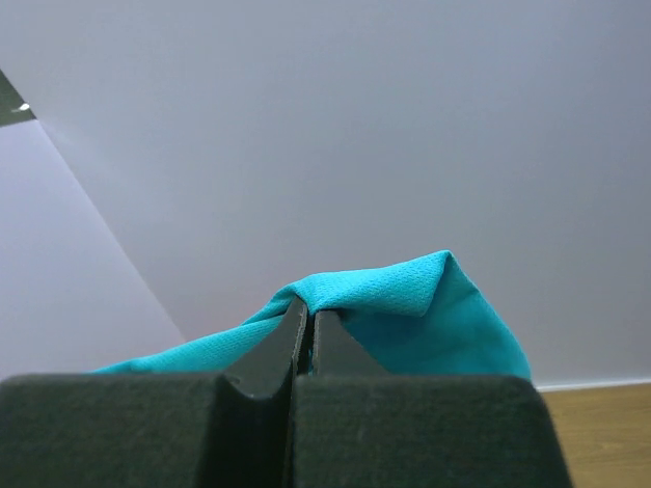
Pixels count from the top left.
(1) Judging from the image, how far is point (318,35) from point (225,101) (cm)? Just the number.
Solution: 21.8
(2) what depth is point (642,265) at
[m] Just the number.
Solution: 0.680
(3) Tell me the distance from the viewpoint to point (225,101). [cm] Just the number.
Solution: 77.2
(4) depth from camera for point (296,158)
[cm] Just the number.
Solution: 78.4
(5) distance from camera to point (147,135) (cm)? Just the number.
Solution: 86.5
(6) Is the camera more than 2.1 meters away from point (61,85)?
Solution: No.
